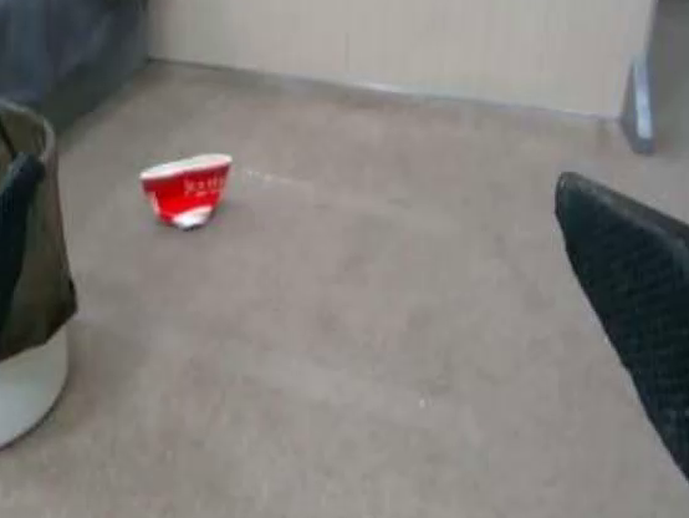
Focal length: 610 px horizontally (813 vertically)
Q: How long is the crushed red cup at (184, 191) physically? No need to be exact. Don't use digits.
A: thirteen centimetres
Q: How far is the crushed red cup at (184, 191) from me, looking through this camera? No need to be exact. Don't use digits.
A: one hundred five centimetres
